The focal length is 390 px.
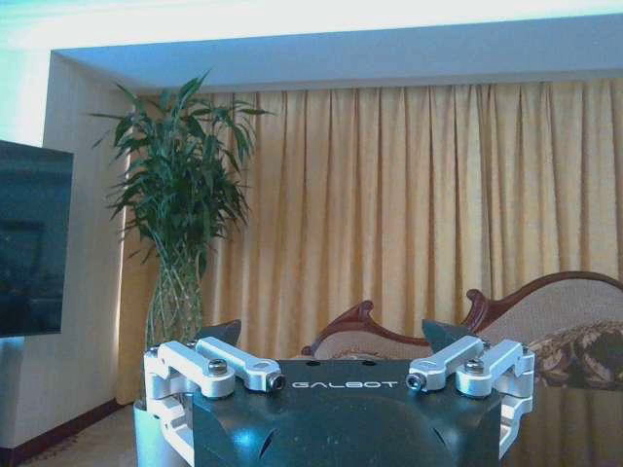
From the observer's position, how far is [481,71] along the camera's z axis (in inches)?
91.97

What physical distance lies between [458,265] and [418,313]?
1.342ft

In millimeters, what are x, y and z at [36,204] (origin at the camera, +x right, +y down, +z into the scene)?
(-1385, -167, 1897)

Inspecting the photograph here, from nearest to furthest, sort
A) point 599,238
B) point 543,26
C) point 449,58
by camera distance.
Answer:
point 543,26 < point 449,58 < point 599,238

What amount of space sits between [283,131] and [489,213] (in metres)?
1.514

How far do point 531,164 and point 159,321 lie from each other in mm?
2505

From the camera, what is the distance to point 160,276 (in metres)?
2.030

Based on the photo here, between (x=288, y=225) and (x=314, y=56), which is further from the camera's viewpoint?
(x=288, y=225)

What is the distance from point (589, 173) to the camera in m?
2.473

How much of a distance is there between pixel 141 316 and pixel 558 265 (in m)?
2.828

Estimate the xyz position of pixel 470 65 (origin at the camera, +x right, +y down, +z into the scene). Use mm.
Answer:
(935, -1029, 2267)

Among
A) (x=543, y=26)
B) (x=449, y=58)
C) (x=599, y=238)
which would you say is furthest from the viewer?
(x=599, y=238)

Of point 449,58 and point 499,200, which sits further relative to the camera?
point 499,200

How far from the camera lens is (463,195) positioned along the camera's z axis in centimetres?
251.1

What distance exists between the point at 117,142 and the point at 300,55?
1.165 meters

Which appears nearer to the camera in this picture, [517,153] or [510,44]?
[510,44]

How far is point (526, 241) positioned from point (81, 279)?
9.457ft

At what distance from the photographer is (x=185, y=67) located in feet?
7.697

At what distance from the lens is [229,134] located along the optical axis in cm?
277.9

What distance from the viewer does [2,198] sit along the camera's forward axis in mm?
1810

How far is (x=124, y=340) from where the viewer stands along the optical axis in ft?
9.035

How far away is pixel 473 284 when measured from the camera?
242.9cm

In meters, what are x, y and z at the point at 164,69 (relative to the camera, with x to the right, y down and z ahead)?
(-0.928, -1.055, 2.378)
